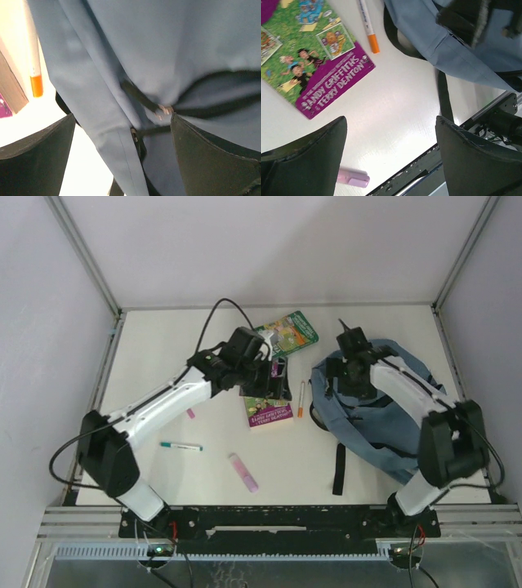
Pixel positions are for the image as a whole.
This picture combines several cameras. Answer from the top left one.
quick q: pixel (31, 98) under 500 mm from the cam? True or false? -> true
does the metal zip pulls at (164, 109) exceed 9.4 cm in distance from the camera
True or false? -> true
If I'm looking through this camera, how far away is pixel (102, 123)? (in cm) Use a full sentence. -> Pixel (102, 123) lies at roughly 20.2 cm from the camera.
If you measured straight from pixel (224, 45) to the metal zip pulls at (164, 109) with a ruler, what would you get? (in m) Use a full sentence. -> distance from pixel (224, 45) to the metal zip pulls at (164, 109) is roughly 0.083 m
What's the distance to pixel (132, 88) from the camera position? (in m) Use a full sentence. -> Pixel (132, 88) has a depth from the camera of 0.185 m.
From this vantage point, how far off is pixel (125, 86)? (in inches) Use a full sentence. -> The depth of pixel (125, 86) is 7.2 in.
